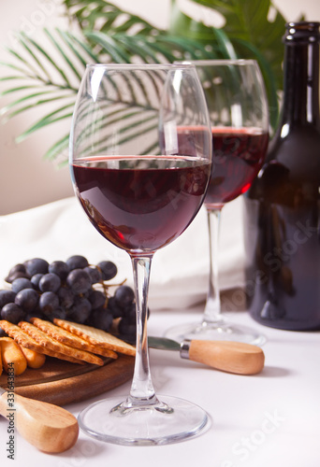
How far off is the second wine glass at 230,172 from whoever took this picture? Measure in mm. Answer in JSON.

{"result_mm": 733}

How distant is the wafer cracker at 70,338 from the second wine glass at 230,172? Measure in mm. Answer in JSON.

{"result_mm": 184}

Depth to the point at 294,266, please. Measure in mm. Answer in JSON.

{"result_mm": 762}

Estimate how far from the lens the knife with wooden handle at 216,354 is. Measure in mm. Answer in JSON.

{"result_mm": 669}

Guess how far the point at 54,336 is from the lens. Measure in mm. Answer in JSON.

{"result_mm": 634}

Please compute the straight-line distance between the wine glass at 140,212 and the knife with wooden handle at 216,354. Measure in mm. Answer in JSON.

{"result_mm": 146}

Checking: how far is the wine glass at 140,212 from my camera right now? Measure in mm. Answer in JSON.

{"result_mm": 566}

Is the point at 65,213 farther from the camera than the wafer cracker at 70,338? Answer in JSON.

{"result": true}

